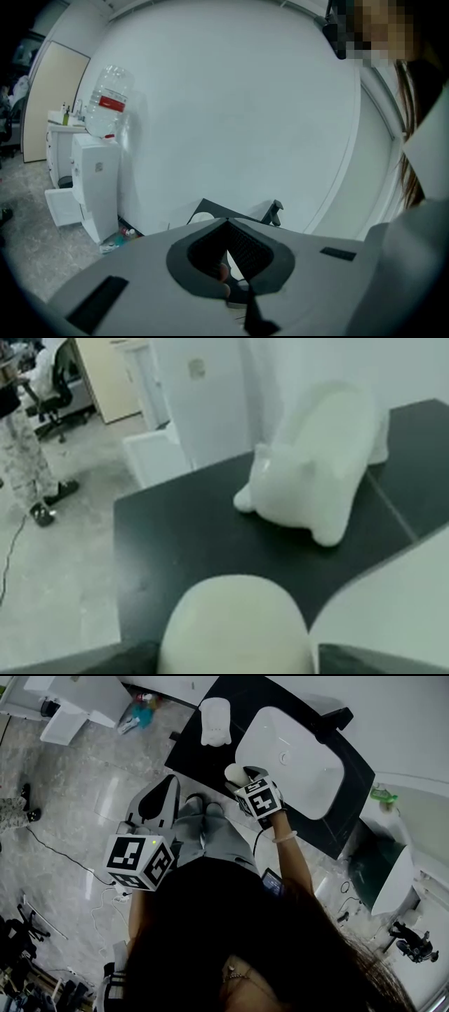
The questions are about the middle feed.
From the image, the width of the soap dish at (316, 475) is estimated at 3.0 in.
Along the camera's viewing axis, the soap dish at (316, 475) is 6.8 in out.
